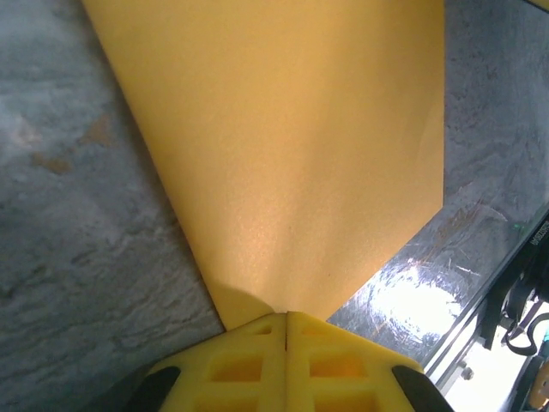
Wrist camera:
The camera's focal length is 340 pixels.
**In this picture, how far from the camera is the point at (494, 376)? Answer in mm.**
Around 372 mm.

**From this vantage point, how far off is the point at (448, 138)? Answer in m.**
Maybe 0.129 m.

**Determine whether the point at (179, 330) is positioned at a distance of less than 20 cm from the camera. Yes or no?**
yes

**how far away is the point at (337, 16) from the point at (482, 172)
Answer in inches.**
I'd say 5.1 in.

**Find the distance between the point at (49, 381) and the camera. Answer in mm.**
The point at (49, 381) sits about 56 mm away.

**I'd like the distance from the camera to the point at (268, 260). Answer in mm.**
80 mm.

